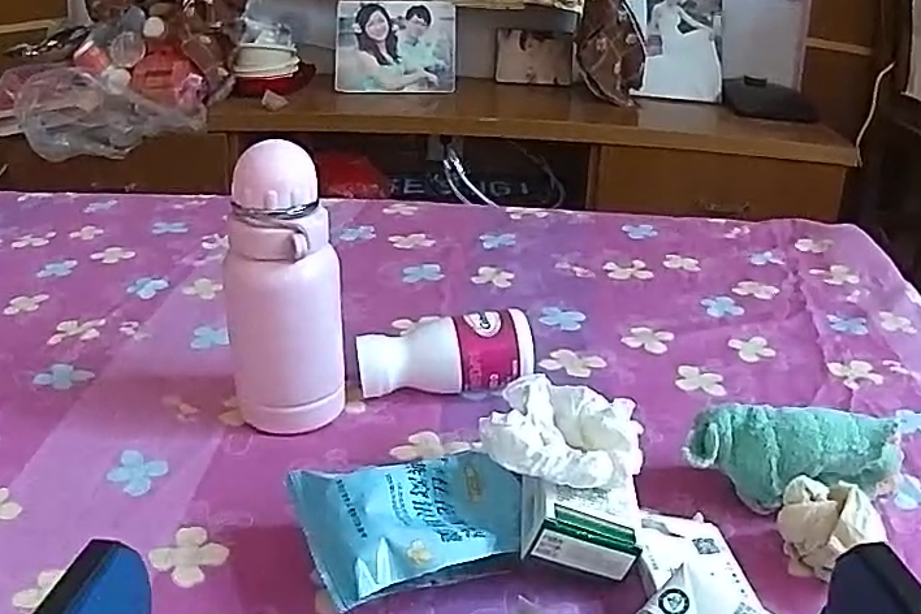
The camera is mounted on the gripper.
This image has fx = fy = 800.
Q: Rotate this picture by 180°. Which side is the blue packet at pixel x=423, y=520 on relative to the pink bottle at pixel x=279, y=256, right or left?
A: Left
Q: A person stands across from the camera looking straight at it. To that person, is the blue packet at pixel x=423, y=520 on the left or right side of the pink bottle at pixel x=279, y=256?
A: Left
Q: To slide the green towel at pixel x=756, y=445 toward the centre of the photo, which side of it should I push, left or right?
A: Right
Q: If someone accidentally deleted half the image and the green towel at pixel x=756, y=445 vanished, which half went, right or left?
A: Right
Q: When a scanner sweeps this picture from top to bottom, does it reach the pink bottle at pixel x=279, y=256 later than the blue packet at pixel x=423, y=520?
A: No
